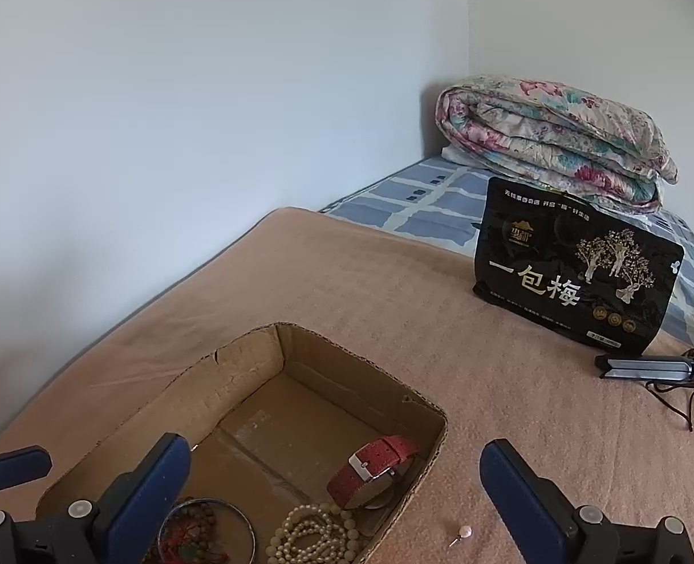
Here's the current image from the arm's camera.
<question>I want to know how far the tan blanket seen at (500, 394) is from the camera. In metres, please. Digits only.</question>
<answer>0.291</answer>
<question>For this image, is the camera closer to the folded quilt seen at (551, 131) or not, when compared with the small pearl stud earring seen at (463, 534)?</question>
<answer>No.</answer>
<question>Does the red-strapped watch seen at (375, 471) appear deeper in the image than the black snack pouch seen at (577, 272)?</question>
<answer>No.</answer>
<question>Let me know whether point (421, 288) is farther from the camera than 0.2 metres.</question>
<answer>Yes.</answer>
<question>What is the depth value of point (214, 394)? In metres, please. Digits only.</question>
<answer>0.259</answer>
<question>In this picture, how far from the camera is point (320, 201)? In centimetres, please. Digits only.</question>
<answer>70.2</answer>
